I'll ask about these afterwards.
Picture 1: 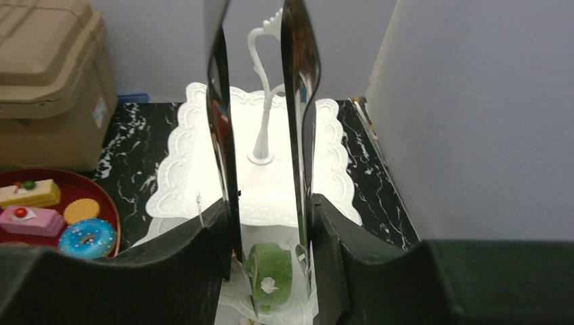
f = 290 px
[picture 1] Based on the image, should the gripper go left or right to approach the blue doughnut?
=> left
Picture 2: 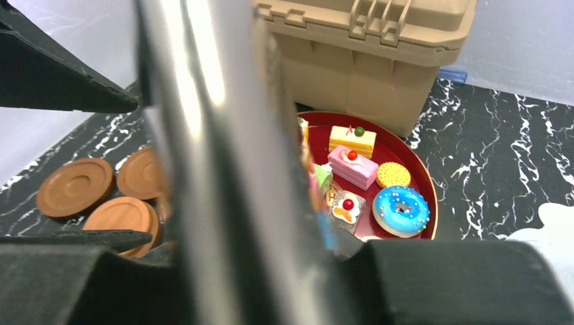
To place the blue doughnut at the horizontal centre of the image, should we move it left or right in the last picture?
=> left
